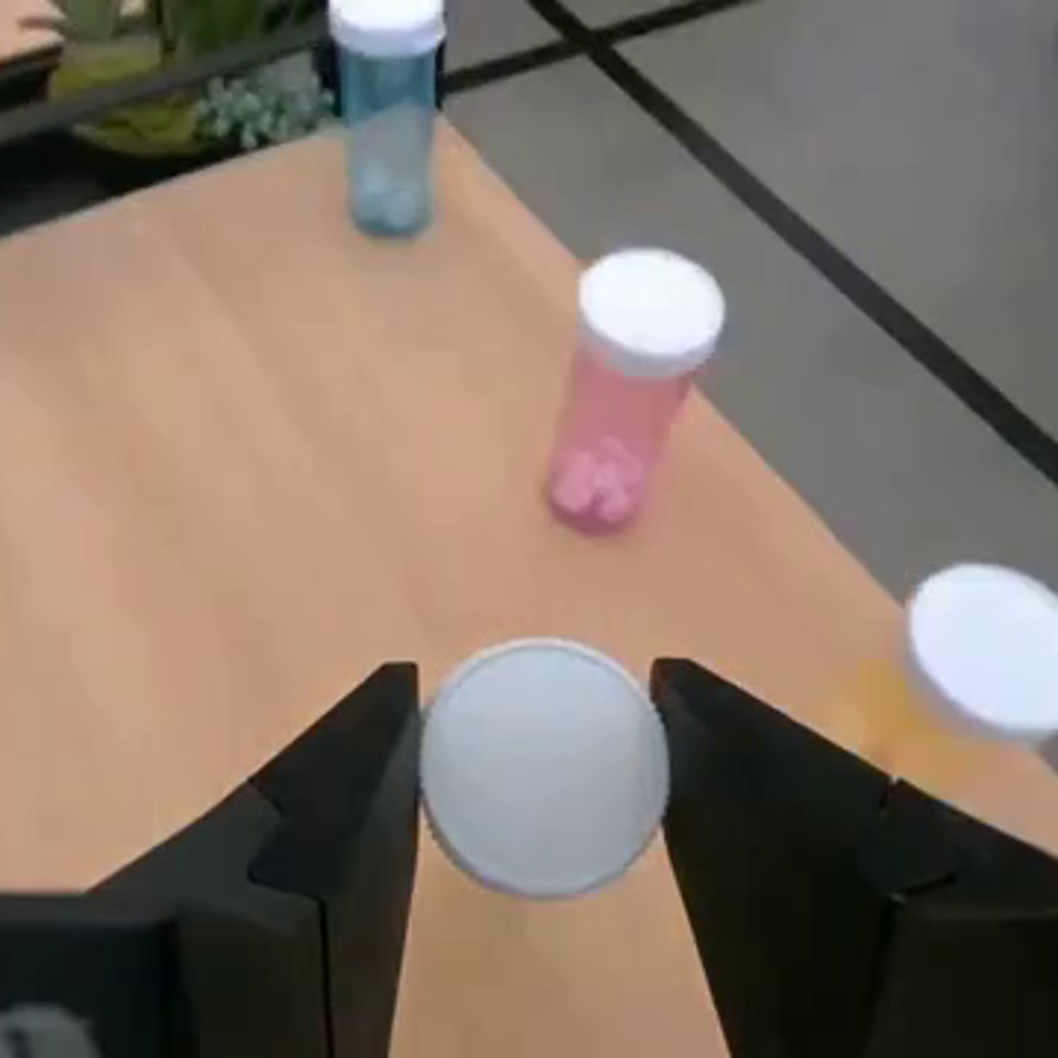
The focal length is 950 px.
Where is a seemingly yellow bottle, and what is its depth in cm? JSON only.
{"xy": [530, 756], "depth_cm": 9.8}
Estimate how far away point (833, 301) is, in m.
1.665
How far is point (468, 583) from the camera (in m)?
0.207
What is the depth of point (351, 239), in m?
0.262
